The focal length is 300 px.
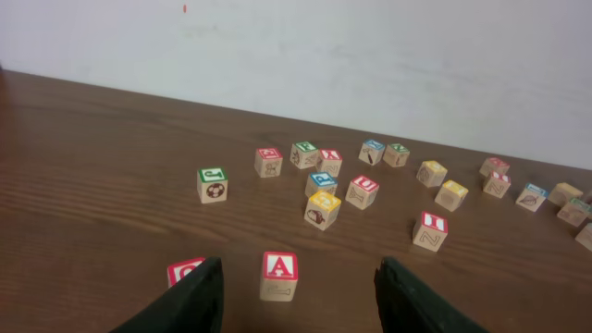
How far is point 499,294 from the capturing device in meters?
0.32

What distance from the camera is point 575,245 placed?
418 millimetres

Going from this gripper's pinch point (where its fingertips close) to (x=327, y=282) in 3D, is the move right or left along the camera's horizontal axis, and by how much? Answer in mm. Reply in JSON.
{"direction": "right", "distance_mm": 30}

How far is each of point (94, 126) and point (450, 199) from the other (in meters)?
0.55

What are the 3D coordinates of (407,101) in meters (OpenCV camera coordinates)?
(0.219, -0.131, 0.601)

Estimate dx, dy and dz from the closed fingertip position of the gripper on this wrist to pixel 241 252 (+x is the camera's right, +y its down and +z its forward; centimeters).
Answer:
(-5.6, 5.3, 21.1)

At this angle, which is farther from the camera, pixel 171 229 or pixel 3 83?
pixel 3 83

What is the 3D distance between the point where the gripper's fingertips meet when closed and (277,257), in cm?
18.2

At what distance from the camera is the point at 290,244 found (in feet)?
1.07

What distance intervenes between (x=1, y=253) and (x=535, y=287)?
21.05 inches

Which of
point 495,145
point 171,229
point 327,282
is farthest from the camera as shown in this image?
point 495,145

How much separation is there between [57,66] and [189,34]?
0.890 ft

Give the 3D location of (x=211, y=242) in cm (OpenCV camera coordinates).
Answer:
(-9.0, 7.8, 31.0)

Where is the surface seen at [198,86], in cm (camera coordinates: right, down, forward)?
(-19.6, -15.8, 59.0)

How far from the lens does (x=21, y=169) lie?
1.148 ft

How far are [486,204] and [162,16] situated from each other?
63.0 centimetres

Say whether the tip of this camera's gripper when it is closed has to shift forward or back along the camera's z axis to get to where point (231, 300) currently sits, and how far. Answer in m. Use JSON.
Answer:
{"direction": "forward", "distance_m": 0.165}

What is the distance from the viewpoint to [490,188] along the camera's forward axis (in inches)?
19.47

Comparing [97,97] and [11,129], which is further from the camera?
[97,97]

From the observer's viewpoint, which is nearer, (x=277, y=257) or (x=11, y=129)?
(x=277, y=257)

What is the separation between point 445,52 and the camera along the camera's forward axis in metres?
0.55

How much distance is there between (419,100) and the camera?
60.0 cm

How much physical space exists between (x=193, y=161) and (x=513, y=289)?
0.42 m

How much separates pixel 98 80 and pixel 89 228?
416 mm

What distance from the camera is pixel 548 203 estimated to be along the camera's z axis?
0.51m

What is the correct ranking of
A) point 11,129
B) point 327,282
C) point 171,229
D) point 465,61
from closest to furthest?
point 327,282
point 171,229
point 11,129
point 465,61

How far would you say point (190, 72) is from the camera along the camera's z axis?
577 mm
